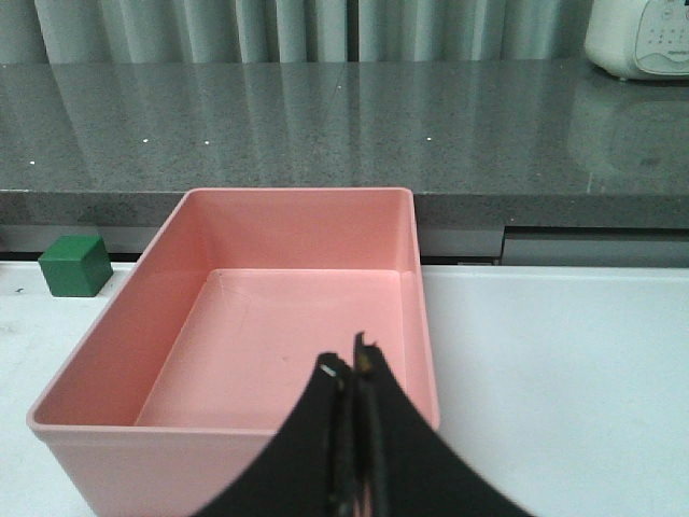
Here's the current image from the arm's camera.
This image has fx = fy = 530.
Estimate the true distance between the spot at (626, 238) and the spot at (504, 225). Approximately 13.6 cm.
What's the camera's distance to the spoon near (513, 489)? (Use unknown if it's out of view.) unknown
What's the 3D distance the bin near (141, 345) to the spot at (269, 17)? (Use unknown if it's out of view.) Approximately 86.9 cm.
